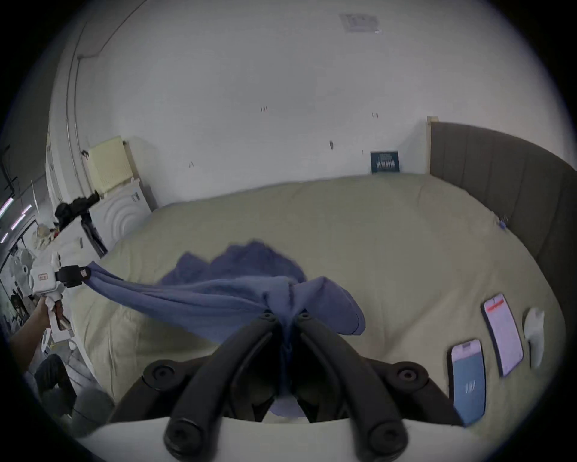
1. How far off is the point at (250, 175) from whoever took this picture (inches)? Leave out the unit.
41.2
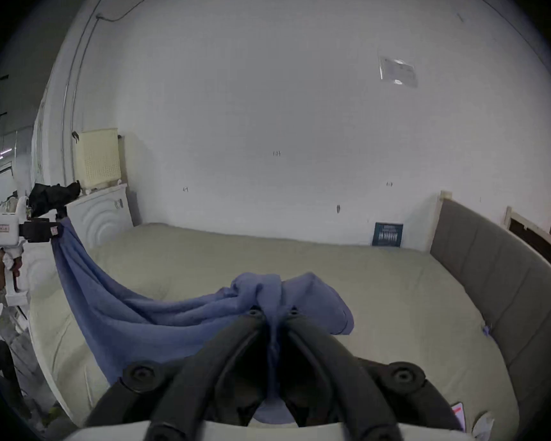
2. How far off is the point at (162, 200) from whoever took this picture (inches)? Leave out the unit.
47.9
